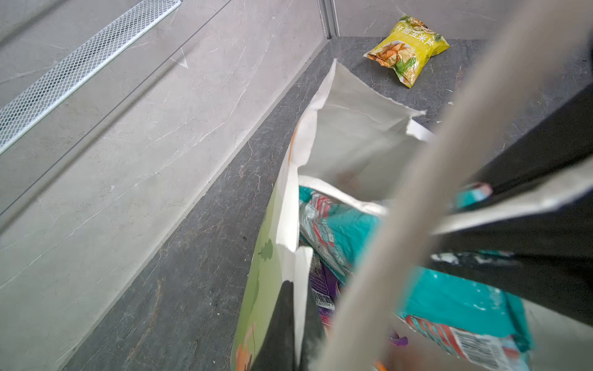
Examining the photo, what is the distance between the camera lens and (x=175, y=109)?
42.5 centimetres

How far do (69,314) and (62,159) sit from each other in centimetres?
29.5

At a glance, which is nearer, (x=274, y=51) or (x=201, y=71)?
(x=201, y=71)

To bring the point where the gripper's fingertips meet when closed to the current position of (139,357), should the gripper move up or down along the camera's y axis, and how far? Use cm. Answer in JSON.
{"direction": "down", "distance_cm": 24.1}

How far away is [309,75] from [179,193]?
446mm

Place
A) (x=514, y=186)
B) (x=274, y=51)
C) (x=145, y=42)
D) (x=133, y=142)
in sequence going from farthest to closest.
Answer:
(x=274, y=51), (x=133, y=142), (x=145, y=42), (x=514, y=186)

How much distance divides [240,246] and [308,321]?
1.170 ft

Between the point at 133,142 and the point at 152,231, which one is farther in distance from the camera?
the point at 152,231

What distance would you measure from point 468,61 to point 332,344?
0.569m

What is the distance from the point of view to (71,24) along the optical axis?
11.46 inches

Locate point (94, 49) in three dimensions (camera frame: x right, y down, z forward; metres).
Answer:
(-0.270, -0.159, 0.278)

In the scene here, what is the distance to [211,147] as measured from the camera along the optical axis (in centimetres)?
51.0

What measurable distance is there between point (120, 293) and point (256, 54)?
0.590m

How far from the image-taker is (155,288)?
41.6cm

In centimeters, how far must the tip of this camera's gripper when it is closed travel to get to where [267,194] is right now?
34.6

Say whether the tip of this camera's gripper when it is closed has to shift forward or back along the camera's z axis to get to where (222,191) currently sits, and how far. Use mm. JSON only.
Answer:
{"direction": "forward", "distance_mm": 389}

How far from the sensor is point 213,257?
0.405 m

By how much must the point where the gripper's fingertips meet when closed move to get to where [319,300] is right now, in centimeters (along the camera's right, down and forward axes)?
(2.1, 5.1, 8.7)

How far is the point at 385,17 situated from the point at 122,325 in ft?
3.001

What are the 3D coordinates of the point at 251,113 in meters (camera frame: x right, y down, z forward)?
(-0.123, -0.160, 0.565)

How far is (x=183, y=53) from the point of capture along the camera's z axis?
0.404 metres

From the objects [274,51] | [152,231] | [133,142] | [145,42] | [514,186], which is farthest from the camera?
[274,51]

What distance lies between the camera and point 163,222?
1.581 feet

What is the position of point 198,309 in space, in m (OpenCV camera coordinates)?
(-0.172, 0.218, 0.365)

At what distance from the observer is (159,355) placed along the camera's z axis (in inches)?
13.74

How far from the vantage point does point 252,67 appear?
524mm
